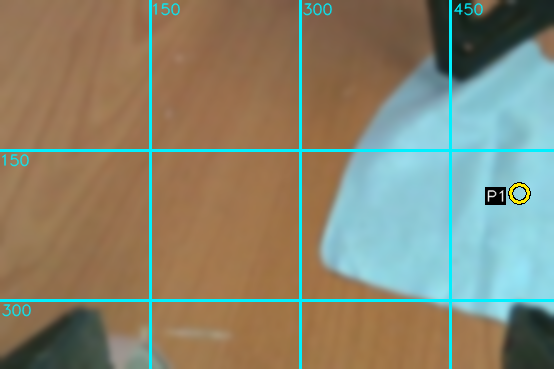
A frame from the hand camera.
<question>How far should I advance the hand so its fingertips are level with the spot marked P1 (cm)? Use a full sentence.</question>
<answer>The along-axis distance from the fingertips to the spot marked P1 works out to 16.7 cm.</answer>
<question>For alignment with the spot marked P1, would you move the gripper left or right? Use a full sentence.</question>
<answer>From the hand's current position, the spot marked P1 is to the right.</answer>
